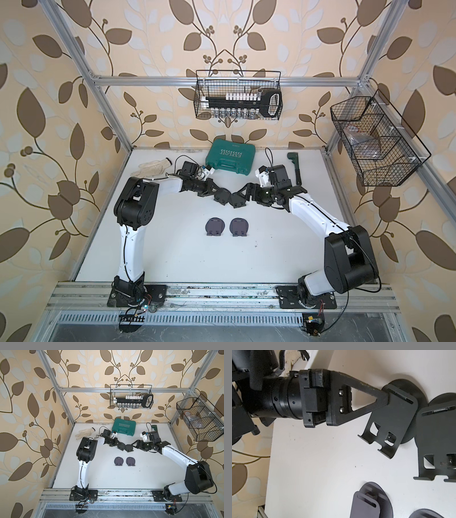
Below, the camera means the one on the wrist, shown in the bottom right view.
Is pixel [296, 453] located more distant from the camera compared to the neighbour stand @ [445, 438]?
A. Yes
B. No
A.

Is pixel [441, 511] located more distant from the camera compared to the held stand @ [395, 415]?
A. No
B. Yes
A.

Is pixel [394, 435] located more distant from the camera compared to pixel [431, 495]?
A. No
B. Yes
B.

Is pixel [306, 354] located more distant from the camera compared to pixel [443, 497]?
A. No
B. Yes
B.

Need depth of pixel [441, 437] from the camera.
A. 37.4 centimetres
B. 19.0 centimetres
B.

Estimate how far the held stand @ [395, 415] lies from the neighbour stand @ [445, 438] in the physical scene.
A. 2.6 centimetres
B. 13.2 centimetres
C. 4.5 centimetres
D. 7.7 centimetres
D.

